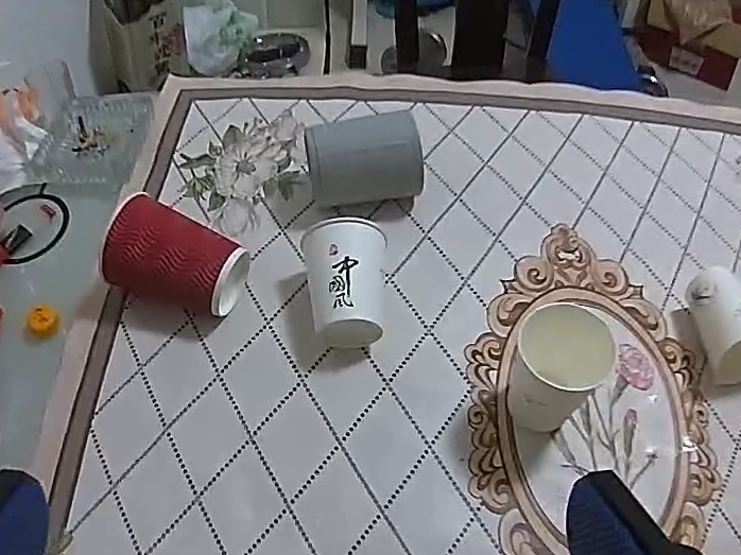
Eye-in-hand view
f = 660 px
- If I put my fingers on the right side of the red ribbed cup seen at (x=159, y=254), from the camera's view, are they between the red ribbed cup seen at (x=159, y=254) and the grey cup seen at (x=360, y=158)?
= yes
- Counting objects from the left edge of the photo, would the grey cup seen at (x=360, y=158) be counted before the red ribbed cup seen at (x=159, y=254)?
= no
